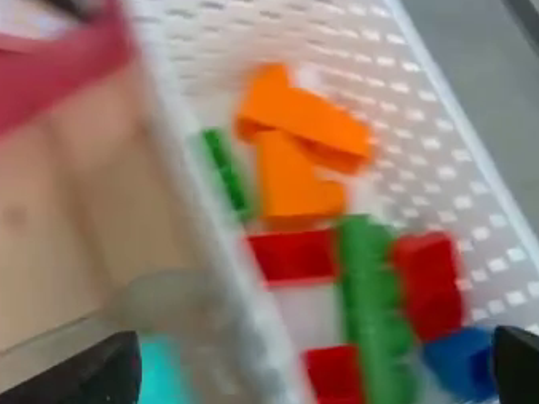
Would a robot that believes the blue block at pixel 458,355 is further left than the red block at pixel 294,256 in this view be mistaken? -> yes
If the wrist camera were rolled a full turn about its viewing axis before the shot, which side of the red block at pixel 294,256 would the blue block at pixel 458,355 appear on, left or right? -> right
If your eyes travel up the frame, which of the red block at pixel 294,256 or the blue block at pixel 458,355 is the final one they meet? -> the red block
